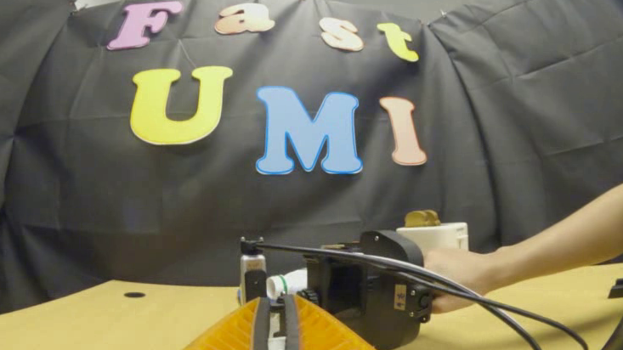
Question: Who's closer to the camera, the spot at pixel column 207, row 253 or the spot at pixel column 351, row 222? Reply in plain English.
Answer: Closer: the spot at pixel column 207, row 253

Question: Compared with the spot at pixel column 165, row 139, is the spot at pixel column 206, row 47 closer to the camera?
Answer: no

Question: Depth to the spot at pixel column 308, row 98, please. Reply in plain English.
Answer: 92.8 cm from the camera.

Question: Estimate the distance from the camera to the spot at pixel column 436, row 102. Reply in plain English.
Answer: Roughly 107.7 cm from the viewpoint.

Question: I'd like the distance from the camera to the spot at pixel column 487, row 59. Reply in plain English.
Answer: Approximately 95.0 cm.

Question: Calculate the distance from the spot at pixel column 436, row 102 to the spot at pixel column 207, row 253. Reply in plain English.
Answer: About 111.4 cm, straight-line.

